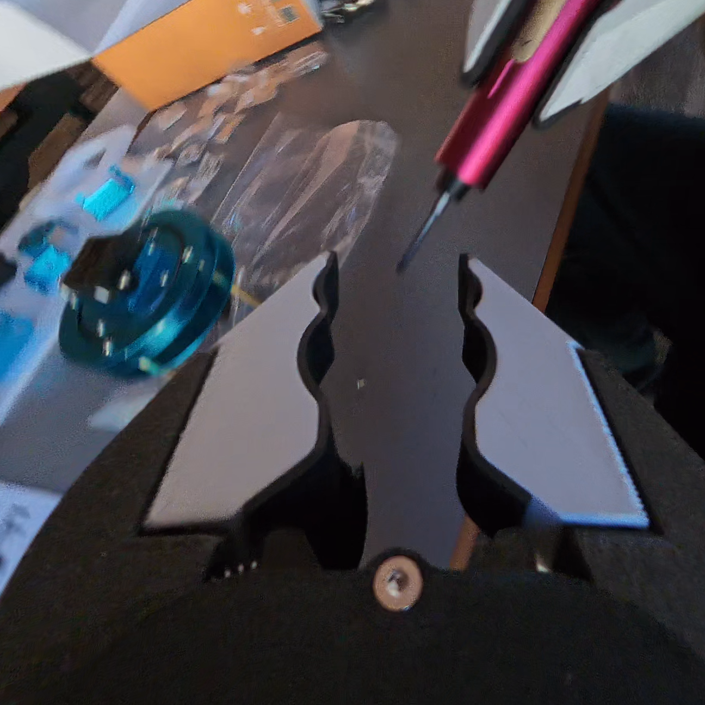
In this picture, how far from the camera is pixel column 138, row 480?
The estimated depth of pixel column 138, row 480 from the camera is 7.5 centimeters.
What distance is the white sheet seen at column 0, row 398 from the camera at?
Measured from the camera, the white sheet seen at column 0, row 398 is 45.9 centimeters away.
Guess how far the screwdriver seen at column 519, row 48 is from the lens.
The camera sees the screwdriver seen at column 519, row 48 at a depth of 10.9 centimeters.
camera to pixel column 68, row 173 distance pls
The camera depth at pixel column 68, row 173 is 61.7 centimeters.
